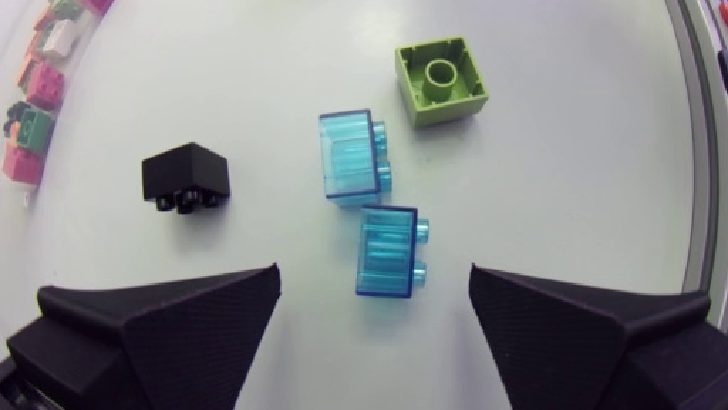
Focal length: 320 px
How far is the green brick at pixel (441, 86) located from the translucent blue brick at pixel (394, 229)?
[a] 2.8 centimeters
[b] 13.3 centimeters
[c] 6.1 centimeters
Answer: [c]
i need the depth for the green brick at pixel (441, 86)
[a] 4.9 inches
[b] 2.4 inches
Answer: [a]
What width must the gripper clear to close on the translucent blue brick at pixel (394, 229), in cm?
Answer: 1.9 centimeters
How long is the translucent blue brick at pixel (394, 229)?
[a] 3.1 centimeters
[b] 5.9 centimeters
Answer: [a]
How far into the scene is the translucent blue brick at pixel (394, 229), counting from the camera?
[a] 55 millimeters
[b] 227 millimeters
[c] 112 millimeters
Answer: [c]
